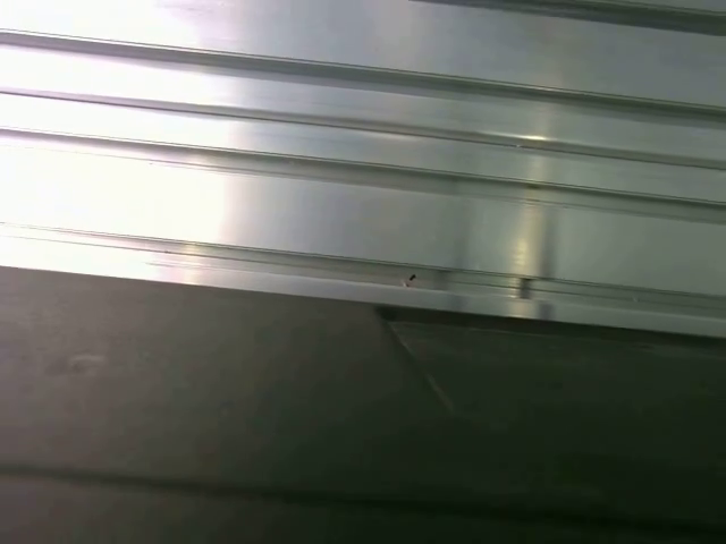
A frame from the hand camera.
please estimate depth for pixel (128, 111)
7.6 inches.
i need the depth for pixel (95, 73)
7.5 inches.
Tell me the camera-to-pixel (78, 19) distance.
7.3 inches.
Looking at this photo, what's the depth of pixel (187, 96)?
7.6 inches.
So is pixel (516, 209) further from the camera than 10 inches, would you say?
No.
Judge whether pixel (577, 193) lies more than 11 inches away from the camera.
No.
